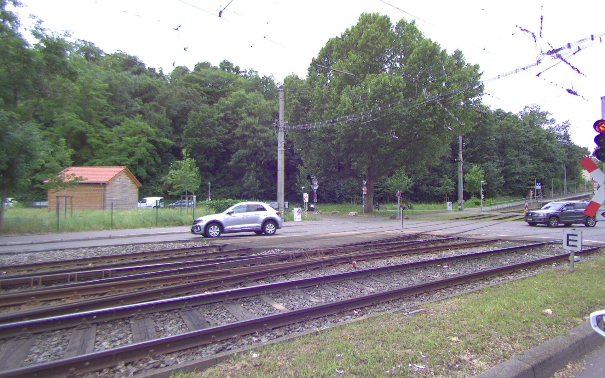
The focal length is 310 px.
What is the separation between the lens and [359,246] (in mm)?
11043

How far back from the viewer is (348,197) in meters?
60.2

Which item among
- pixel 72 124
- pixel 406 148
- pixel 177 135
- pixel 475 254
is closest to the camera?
pixel 475 254

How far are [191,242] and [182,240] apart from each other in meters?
0.39

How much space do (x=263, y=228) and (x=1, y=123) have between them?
13012mm

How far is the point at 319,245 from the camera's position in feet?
34.0

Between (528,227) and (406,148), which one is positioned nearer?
(528,227)

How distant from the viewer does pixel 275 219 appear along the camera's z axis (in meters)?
14.8

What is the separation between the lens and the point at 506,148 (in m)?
62.5

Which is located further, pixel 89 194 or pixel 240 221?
pixel 89 194

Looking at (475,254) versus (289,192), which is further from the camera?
(289,192)

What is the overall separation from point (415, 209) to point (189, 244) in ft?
115

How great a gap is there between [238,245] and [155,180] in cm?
4682

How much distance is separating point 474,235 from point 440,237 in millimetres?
1553

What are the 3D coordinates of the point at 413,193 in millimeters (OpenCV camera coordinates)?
(22071, 368, 63097)

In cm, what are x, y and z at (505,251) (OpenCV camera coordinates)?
(649, 188, 1005)

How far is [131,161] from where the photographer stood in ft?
156

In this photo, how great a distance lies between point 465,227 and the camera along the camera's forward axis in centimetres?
1725

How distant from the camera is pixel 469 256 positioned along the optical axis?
9.04 metres

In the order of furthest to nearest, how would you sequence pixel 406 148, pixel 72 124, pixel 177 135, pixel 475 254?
pixel 177 135 > pixel 72 124 > pixel 406 148 > pixel 475 254

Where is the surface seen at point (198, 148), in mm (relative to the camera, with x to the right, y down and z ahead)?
(-17523, -6776, 51370)

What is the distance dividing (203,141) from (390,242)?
1724 inches

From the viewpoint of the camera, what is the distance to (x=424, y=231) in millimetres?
15399
